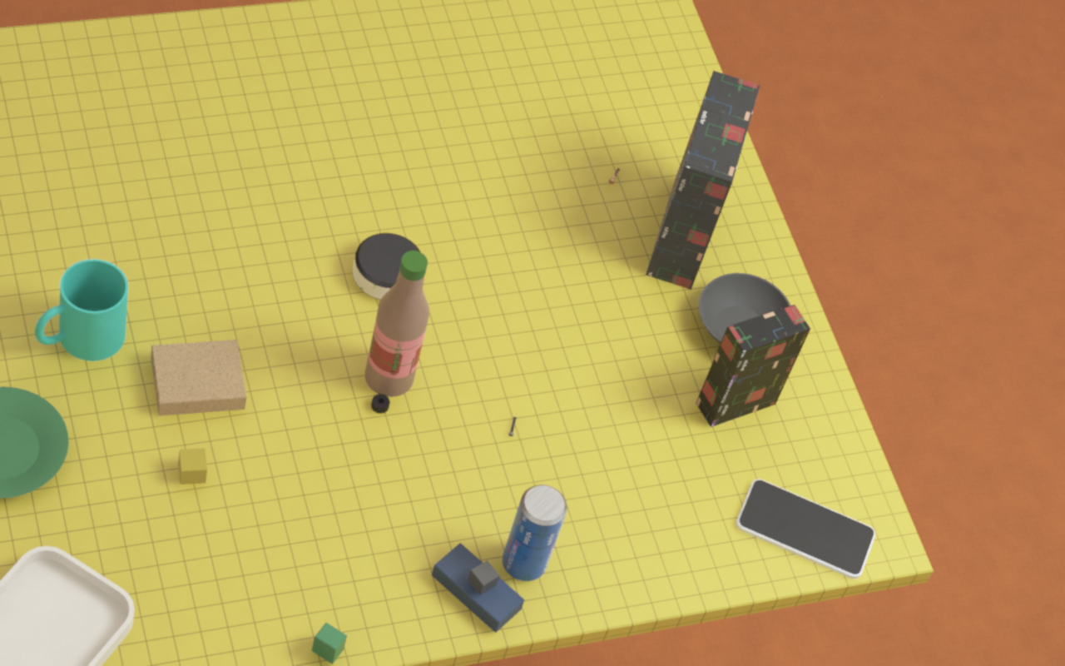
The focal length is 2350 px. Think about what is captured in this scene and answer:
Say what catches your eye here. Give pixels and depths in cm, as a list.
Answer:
- phone [805,529]: 279.4 cm
- can [379,262]: 287.9 cm

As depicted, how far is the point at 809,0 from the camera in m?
4.52

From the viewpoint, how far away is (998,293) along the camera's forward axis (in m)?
4.18

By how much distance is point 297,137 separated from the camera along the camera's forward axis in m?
3.02

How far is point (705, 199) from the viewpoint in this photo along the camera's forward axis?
2844mm

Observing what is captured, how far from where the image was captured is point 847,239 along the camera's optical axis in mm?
4189

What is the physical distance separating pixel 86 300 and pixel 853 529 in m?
0.95

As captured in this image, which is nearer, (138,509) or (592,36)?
(138,509)

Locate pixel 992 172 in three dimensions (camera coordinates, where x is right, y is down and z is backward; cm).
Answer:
(85.1, -29.7, -434.4)

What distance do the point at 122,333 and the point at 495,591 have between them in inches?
21.26

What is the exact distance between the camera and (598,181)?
3.06 m

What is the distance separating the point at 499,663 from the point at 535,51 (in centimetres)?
97.2

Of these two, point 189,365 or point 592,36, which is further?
point 592,36

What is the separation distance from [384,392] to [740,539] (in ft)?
1.50

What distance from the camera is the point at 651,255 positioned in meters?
2.97

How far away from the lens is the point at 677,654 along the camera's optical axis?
3.64 metres

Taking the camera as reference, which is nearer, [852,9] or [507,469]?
[507,469]

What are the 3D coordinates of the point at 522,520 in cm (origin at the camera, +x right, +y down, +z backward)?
(-1.1, 20.8, -260.2)
